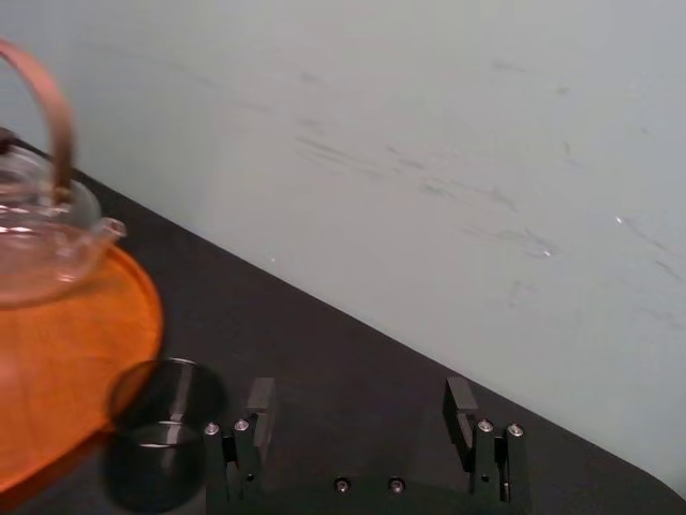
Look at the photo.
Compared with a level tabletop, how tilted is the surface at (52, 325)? 1°
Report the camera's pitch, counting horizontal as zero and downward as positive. 25°
